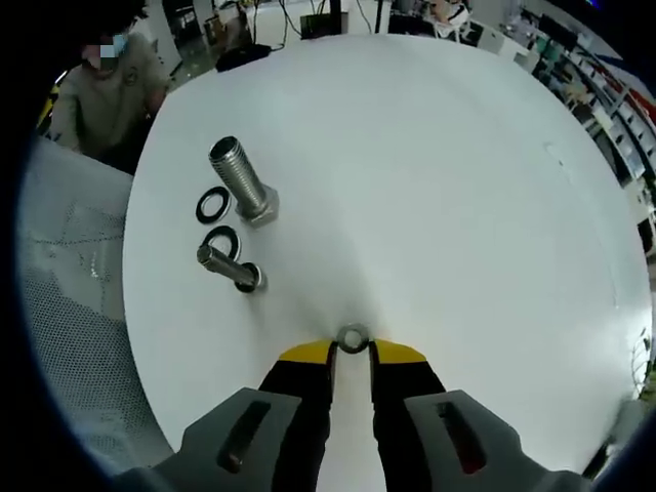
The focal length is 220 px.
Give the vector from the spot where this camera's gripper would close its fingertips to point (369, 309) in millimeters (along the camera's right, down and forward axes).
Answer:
(5, -17, 0)

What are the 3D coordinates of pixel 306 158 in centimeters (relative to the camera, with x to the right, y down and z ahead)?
(-2.9, -7.3, 16.9)

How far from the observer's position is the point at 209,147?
0.593 ft

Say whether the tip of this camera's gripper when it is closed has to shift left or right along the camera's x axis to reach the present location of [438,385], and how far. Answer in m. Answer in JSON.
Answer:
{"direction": "right", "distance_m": 0.026}

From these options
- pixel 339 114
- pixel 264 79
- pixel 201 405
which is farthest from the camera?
pixel 264 79

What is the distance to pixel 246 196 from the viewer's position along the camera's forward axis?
0.121 meters

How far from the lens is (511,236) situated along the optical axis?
0.145 m

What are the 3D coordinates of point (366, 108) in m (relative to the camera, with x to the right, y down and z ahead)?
(0.025, -0.146, 0.195)

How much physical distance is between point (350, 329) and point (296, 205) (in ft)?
0.304

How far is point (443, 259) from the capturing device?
0.453 ft

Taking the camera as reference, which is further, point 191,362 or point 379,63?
point 379,63

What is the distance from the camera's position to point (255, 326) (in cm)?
12.4

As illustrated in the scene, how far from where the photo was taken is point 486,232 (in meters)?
0.146

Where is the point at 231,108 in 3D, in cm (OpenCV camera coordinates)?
(-14.0, -17.5, 20.6)

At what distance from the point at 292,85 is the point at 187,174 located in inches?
6.70

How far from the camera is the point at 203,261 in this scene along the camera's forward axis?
77 mm

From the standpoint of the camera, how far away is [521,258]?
138mm

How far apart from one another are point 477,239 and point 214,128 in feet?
0.945

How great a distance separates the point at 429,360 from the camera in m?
0.116

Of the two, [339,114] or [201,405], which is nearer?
[201,405]

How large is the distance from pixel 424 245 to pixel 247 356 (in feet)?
0.458

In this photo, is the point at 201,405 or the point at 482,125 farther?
the point at 482,125

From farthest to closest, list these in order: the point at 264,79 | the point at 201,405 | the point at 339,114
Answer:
1. the point at 264,79
2. the point at 339,114
3. the point at 201,405

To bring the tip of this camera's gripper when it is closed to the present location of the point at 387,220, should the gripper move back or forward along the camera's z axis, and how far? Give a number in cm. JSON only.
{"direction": "forward", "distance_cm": 2.1}

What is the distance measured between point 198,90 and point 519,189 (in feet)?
1.625

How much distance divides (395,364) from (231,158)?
4.87 inches

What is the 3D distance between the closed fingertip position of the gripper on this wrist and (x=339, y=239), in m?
0.063
